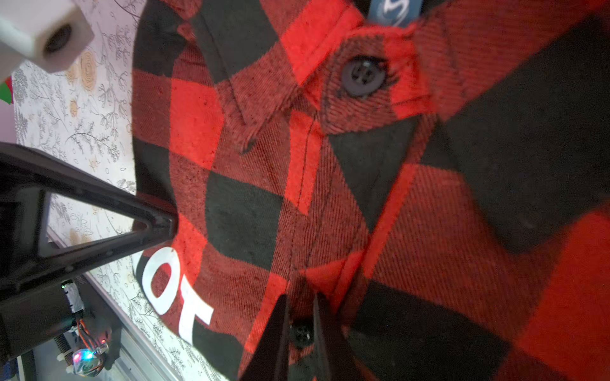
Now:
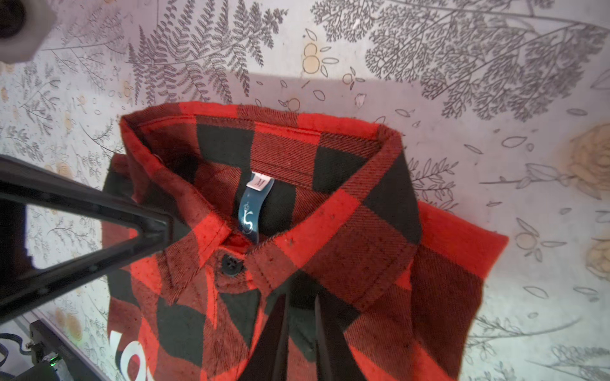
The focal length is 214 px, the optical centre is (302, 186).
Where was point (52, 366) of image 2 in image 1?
[63, 288]
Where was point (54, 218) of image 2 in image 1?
[73, 122]
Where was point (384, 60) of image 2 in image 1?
out of view
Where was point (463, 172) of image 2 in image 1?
out of view
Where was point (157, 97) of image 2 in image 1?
out of view
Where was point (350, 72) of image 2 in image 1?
out of view
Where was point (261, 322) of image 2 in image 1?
[415, 179]
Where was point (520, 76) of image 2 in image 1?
out of view
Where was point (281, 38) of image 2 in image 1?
out of view
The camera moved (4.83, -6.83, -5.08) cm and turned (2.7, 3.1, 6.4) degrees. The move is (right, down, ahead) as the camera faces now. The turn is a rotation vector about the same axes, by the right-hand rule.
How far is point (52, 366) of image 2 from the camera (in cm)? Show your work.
Same point in image 1: (63, 288)
Lens distortion: small, but non-square pixels can throw off triangulation
Depth ≈ 28.2 cm
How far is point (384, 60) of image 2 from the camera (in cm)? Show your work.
Same point in image 1: out of view, so can't triangulate
Depth ≈ 11.4 cm
